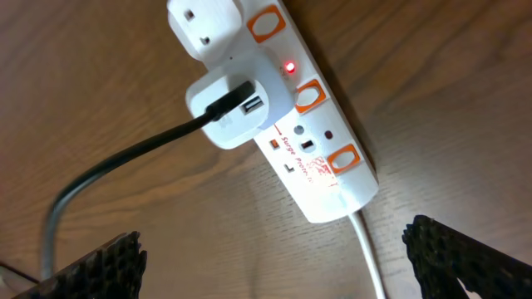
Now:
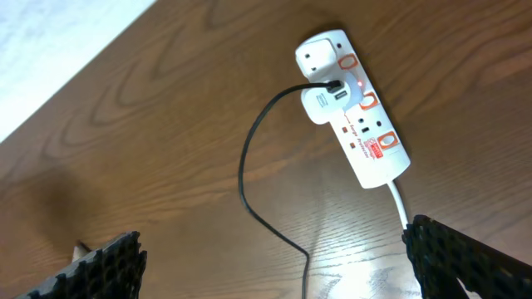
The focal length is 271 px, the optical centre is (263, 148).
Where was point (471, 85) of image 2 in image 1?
[492, 55]
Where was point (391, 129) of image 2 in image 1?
[348, 141]
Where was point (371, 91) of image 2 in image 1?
[314, 78]
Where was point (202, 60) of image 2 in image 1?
[29, 19]
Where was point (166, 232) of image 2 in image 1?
[83, 252]
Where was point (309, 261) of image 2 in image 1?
[255, 284]
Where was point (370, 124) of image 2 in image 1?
[314, 135]
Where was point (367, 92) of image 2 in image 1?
[305, 82]
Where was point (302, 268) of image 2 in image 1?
[247, 290]
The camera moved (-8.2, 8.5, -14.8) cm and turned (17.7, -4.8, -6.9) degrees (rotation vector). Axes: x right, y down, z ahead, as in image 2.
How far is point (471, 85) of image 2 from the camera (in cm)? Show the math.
In image 1: (492, 55)
Lens distortion: small
Without the rotation = (492, 55) rotated by (-17.7, 4.8, 6.9) degrees = (528, 168)
Disparity in y = 168 - 85 = 83 px
Pixels from centre = 168 - 148 = 20 px
Depth = (focal length * move down - pixels from centre * move ahead) / disparity = (271 * 8.5 - 20 * (-14.8)) / 83 = (2303.5 - (-296)) / 83 = 2599.5 / 83 = 31.3 cm
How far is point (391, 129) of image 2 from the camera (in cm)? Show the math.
In image 1: (348, 141)
Lens distortion: small
Without the rotation = (348, 141) rotated by (-17.7, 4.8, 6.9) degrees = (374, 241)
Disparity in y = 241 - 129 = 112 px
Pixels from centre = 241 - 148 = 93 px
Depth = (focal length * move down - pixels from centre * move ahead) / disparity = (271 * 8.5 - 93 * (-14.8)) / 112 = (2303.5 - (-1376.4)) / 112 = 3679.9 / 112 = 32.9 cm
